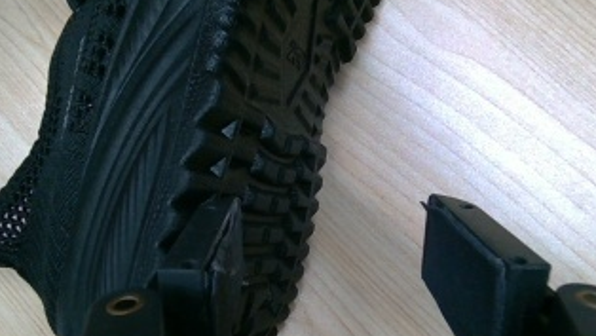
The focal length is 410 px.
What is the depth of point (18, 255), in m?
0.154
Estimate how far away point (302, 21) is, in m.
0.125
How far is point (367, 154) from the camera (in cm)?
17.3
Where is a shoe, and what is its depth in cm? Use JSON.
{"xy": [200, 52], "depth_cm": 9.6}
